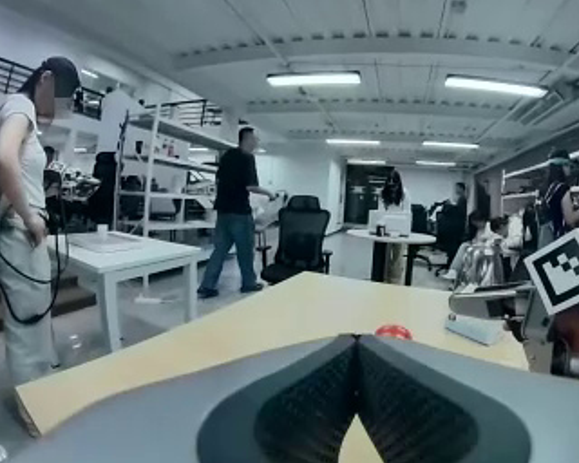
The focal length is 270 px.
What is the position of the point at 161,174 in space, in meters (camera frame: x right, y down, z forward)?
(-1.818, -0.771, 3.776)

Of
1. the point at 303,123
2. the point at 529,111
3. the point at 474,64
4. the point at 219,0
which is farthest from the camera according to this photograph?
the point at 303,123

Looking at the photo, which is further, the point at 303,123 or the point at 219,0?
the point at 303,123

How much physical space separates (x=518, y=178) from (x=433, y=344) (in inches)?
191.10

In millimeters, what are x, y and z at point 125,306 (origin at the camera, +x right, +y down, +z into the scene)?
(-1517, 694, 2417)

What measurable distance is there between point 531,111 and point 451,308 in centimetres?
448.9

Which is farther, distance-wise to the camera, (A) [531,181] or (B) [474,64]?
(A) [531,181]

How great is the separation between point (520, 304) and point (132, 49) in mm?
3913

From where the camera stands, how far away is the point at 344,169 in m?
5.434

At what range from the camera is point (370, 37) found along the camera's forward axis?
234.0 centimetres

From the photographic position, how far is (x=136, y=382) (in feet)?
1.326

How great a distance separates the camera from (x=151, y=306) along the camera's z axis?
2500 millimetres

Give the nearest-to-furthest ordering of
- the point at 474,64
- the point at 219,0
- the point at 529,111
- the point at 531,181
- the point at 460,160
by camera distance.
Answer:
the point at 219,0 < the point at 474,64 < the point at 529,111 < the point at 531,181 < the point at 460,160

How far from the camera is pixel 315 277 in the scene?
1069 millimetres

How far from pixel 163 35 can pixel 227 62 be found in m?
0.822

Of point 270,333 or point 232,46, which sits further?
point 232,46

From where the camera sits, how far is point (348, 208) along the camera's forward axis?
5459mm

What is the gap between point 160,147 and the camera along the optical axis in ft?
10.021

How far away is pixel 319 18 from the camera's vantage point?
2202 millimetres

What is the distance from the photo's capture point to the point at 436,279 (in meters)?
3.621

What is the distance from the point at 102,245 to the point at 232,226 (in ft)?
5.443

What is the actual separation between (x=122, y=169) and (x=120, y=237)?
2.107m

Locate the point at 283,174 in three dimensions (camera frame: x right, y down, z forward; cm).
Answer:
(-14.8, -116.3, 556.0)
